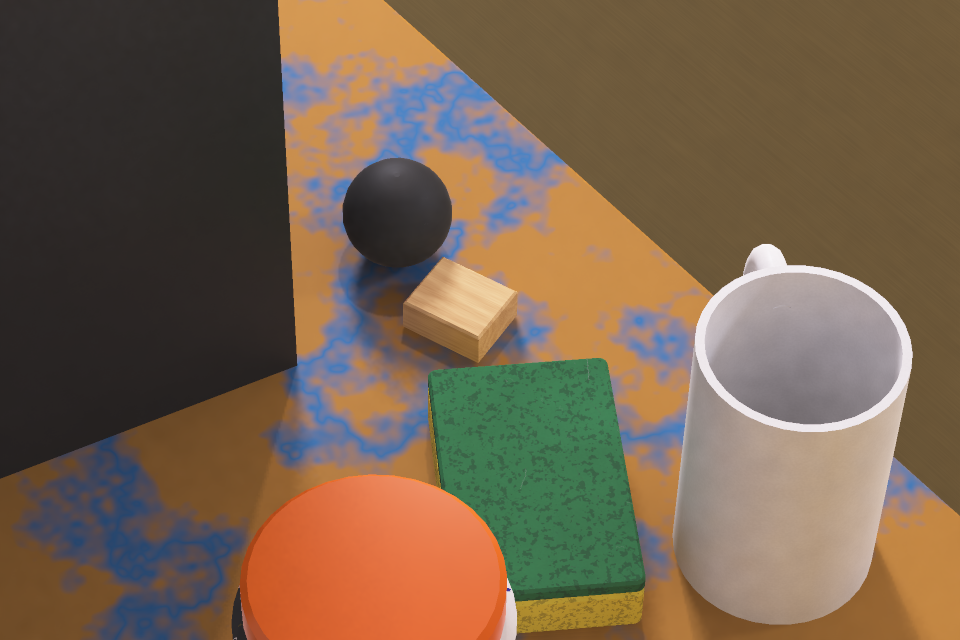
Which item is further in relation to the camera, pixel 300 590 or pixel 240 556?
pixel 240 556

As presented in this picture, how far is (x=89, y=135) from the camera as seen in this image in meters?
0.87

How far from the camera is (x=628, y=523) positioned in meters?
0.93

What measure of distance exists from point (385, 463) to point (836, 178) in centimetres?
47.9

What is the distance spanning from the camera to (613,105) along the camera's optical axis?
1533 millimetres

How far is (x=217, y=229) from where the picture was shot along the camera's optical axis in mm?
933

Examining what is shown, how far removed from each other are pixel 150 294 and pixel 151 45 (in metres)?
0.11

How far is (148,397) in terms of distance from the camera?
978 mm

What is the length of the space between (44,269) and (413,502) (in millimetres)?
184

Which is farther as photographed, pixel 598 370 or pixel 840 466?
pixel 598 370

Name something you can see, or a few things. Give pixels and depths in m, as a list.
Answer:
- block (460, 309): 1.004 m
- mug (779, 482): 0.878 m

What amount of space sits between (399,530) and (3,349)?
0.20 metres

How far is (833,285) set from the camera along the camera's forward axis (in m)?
0.90

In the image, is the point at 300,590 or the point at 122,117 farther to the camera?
the point at 122,117

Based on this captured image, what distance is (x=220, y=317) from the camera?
3.168ft

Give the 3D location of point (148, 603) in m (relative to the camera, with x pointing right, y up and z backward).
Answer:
(-0.110, -0.094, -0.938)

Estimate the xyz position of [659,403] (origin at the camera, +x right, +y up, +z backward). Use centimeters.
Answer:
(6.3, -2.9, -99.7)

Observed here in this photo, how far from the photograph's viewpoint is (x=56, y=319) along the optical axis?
0.93 m
